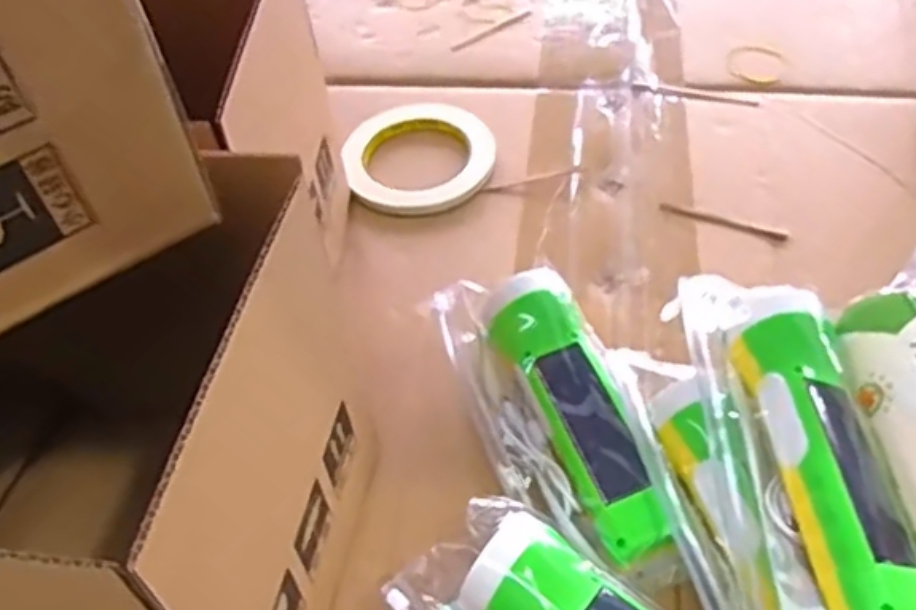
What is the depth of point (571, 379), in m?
0.453
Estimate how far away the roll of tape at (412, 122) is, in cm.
65.1
